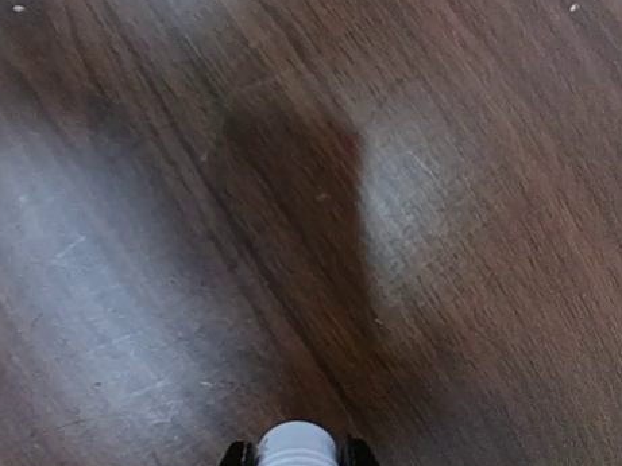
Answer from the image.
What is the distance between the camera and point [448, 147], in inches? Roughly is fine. About 4 inches.
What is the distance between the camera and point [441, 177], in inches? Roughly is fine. About 4 inches.
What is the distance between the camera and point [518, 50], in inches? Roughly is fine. About 4 inches.
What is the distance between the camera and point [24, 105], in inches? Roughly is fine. About 4 inches.
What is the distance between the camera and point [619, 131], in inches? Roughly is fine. About 4 inches.
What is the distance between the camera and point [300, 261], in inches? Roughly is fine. About 4 inches.
